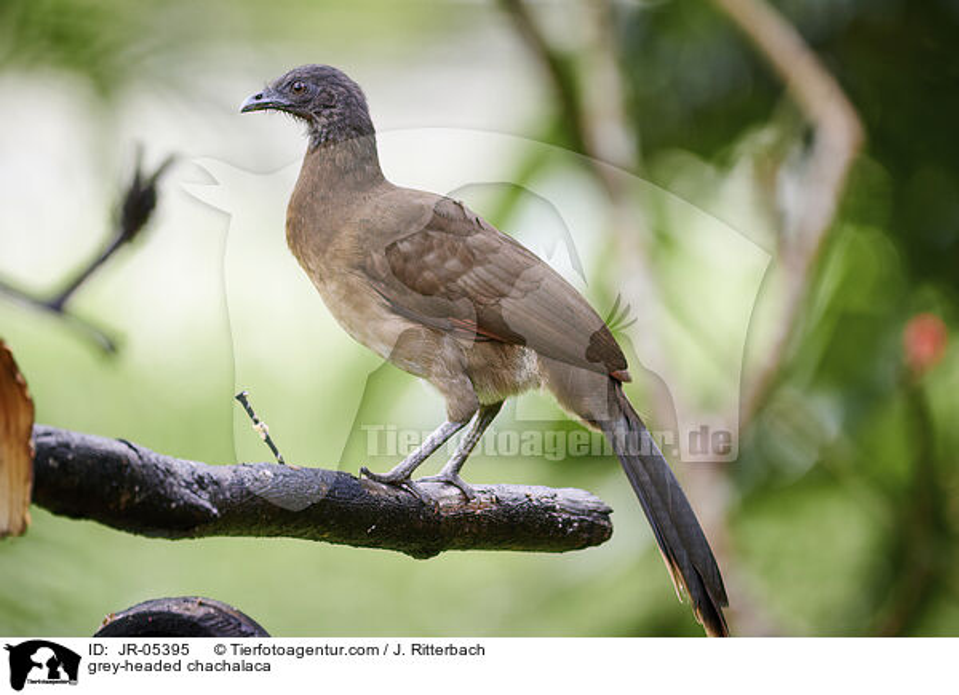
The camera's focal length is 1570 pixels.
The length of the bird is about 19 inches.
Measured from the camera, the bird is 42 inches away.
